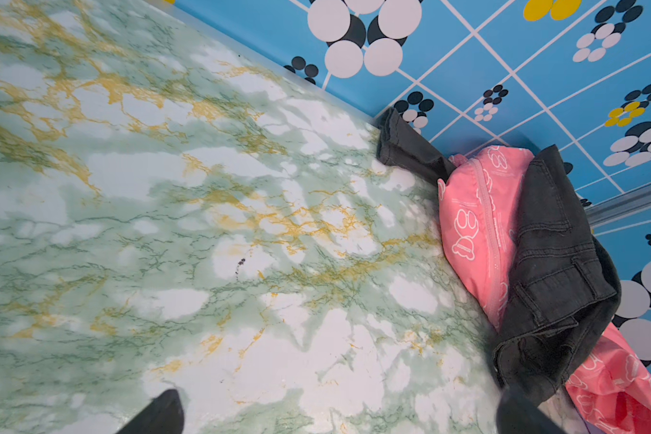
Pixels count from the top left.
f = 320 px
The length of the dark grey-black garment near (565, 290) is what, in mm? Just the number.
290

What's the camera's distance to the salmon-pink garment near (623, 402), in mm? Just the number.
471

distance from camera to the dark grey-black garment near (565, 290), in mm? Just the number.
447

